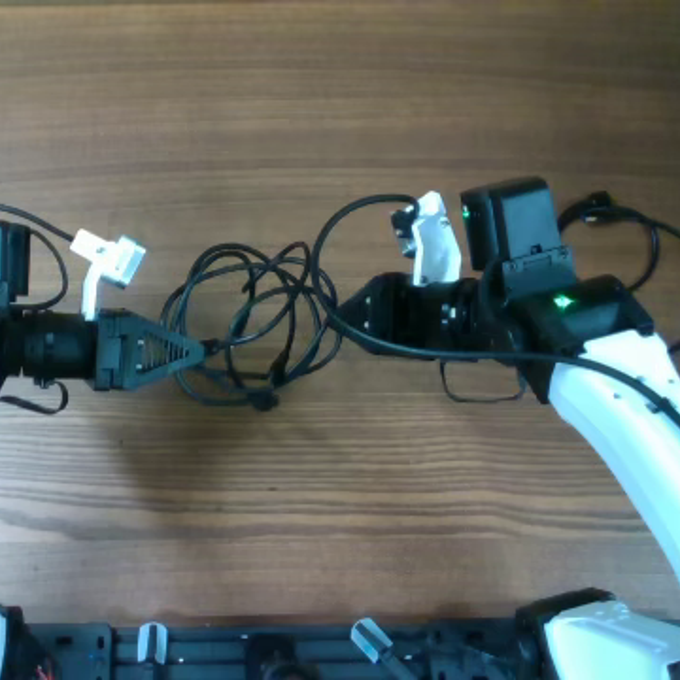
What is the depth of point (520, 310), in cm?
57.1
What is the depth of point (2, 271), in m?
0.680
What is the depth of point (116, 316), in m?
0.694
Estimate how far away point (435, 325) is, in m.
0.679
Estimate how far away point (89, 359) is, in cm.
71.1
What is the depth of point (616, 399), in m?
0.504
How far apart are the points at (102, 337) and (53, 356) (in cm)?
4.7
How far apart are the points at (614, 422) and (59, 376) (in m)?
0.424
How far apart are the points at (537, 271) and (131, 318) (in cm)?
32.0
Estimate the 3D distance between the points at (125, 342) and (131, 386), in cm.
3.8
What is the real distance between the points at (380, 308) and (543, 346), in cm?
18.2
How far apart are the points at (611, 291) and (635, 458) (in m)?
0.121
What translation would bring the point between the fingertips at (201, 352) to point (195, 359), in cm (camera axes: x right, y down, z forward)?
-0.5, 0.7, -0.6
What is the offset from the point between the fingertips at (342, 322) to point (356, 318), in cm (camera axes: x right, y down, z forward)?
1.3, -0.4, 0.4
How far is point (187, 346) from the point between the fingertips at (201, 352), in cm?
1.6
